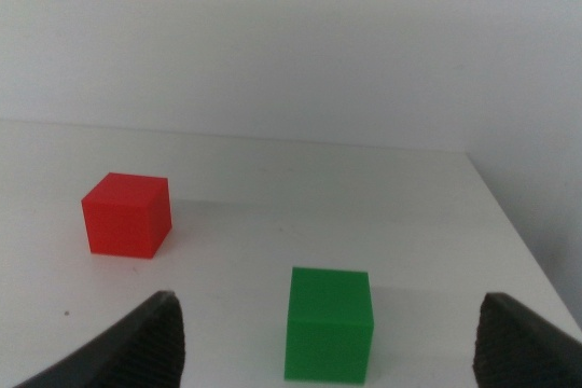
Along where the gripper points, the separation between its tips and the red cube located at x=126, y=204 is 24.9 centimetres.
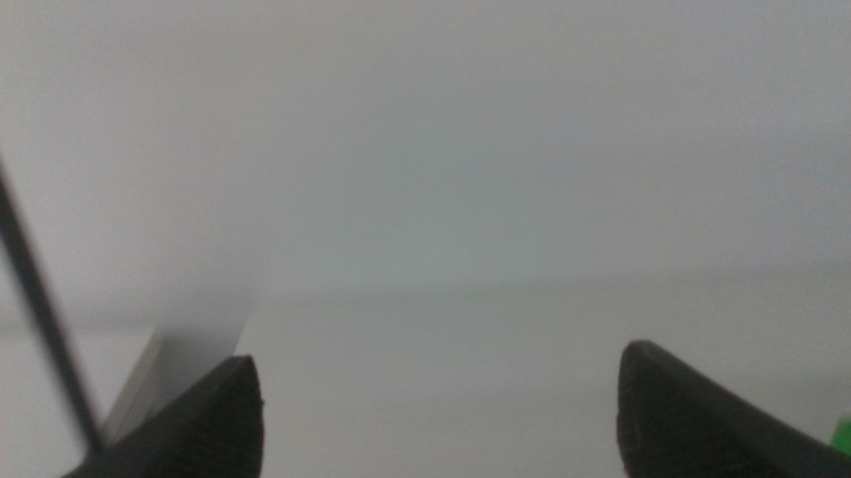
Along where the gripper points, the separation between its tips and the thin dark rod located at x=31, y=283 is 22.8 centimetres.
